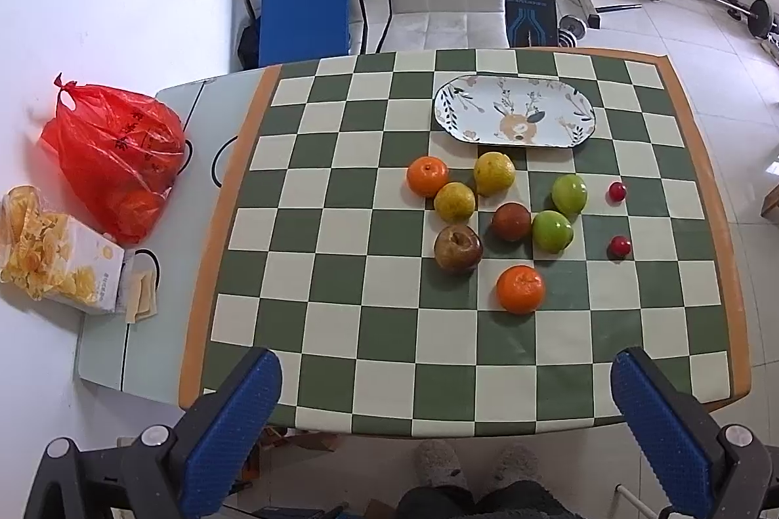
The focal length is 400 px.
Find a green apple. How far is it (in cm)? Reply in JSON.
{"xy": [552, 232], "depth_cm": 53.0}
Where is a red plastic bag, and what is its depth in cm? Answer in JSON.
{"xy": [118, 146], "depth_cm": 49.3}
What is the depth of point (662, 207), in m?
0.59
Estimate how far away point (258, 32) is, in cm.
112.8
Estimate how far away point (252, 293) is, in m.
0.55
